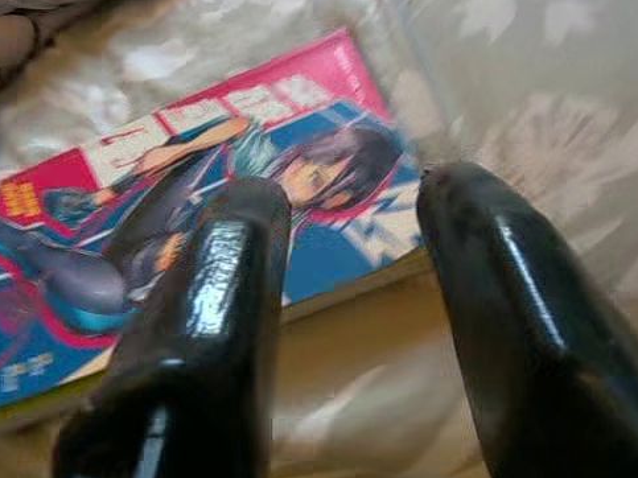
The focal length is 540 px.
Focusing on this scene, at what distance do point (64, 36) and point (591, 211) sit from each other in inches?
14.72

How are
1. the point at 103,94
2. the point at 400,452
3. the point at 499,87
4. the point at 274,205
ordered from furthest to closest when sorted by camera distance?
1. the point at 103,94
2. the point at 499,87
3. the point at 400,452
4. the point at 274,205

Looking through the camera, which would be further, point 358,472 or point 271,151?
point 271,151

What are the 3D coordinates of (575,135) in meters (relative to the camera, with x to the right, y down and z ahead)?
(0.097, -0.039, 0.194)

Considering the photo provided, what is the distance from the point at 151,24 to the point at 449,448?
12.85 inches

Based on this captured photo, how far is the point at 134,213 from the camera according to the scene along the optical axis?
24.4cm

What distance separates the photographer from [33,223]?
264 millimetres

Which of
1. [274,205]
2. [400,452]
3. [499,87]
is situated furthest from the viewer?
[499,87]

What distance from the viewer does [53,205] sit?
26.8 centimetres

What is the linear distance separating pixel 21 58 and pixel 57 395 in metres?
0.28

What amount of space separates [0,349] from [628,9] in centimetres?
29.8

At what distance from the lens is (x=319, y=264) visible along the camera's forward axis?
0.19m

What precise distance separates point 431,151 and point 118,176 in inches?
6.03

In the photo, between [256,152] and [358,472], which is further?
[256,152]

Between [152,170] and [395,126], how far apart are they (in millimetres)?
119

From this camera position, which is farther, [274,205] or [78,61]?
[78,61]

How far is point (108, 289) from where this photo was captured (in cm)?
22.0

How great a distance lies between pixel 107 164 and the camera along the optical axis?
273mm

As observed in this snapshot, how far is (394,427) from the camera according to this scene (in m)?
0.17

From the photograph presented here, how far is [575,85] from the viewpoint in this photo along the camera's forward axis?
206 mm

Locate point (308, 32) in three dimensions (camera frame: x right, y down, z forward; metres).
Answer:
(-0.006, -0.115, 0.292)

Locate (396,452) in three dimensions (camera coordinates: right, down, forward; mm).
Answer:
(25, 69, 171)

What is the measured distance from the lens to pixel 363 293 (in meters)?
0.19
